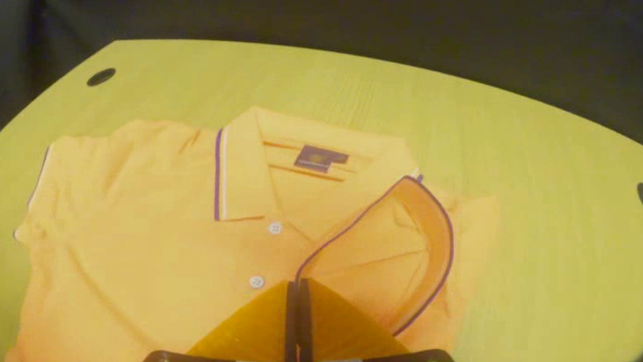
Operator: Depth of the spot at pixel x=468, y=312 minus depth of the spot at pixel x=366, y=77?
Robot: Approx. -182 millimetres
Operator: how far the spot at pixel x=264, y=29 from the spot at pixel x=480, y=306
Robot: Approx. 458 millimetres
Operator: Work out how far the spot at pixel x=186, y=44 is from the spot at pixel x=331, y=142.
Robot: Approx. 358 millimetres
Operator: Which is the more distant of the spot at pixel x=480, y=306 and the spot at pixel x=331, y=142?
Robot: The spot at pixel x=331, y=142
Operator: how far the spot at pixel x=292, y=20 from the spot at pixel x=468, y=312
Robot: Approx. 426 millimetres
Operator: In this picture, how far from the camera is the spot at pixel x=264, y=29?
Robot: Approx. 377 millimetres
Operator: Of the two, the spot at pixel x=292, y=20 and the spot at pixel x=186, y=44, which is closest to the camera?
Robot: The spot at pixel x=292, y=20
